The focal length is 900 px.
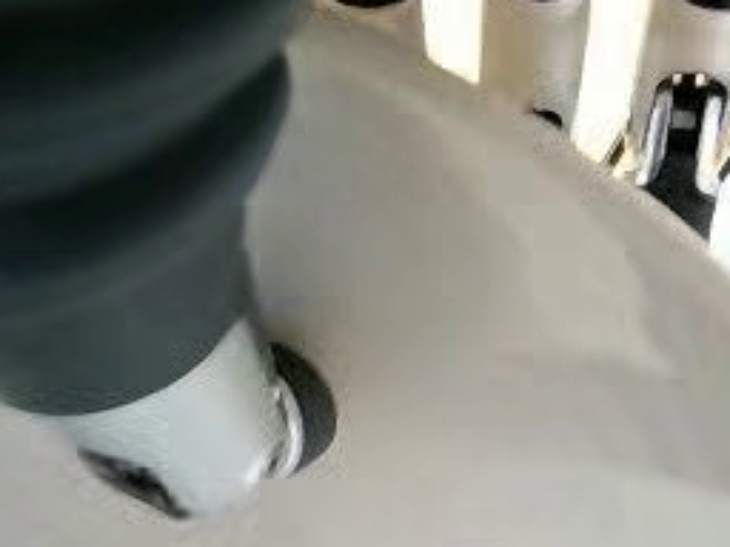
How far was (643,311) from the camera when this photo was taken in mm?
94

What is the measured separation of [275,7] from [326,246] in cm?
4.3

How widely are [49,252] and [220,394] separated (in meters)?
0.028

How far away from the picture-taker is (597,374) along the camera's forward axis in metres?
0.106

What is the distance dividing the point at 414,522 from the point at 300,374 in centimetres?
3.6

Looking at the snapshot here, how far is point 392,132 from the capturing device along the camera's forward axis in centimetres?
8.5

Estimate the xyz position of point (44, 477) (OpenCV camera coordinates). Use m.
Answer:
(-0.052, 0.033, 0.145)

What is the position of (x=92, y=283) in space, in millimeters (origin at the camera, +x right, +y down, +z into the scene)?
(-18, 1, 62)

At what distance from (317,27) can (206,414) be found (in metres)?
0.036

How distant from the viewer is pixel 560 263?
9.3 cm

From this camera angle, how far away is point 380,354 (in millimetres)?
116

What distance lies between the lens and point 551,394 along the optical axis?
11.2 cm

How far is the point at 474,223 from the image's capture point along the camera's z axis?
0.092 m

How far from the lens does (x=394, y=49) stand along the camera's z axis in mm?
79

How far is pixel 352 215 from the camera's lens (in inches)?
3.77

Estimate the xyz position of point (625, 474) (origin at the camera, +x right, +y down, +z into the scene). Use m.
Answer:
(0.035, 0.027, 0.118)

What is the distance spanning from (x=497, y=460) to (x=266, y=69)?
0.247 feet
